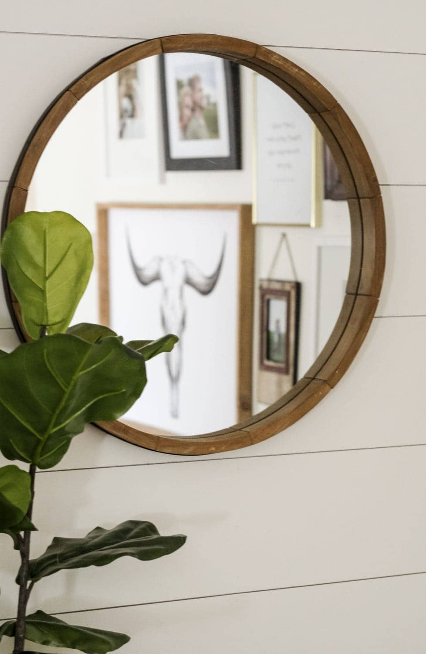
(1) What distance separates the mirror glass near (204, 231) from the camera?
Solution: ~1.916 m
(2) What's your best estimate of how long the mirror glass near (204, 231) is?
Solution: ~0.620 m
